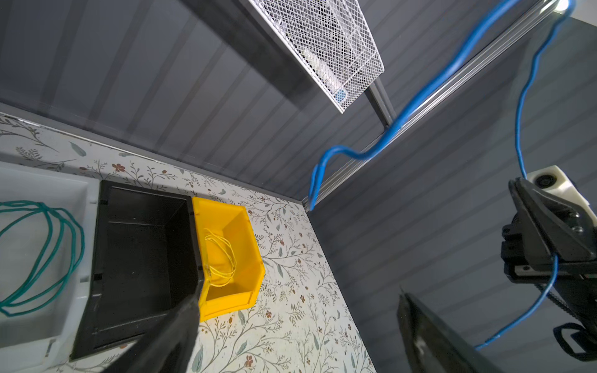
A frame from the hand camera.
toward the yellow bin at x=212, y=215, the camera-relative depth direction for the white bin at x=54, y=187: farther
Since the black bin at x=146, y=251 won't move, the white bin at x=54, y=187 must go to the right in the image to meet it.
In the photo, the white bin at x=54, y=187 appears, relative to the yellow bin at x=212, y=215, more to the left.
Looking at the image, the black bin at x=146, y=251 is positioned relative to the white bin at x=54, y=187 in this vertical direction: down.
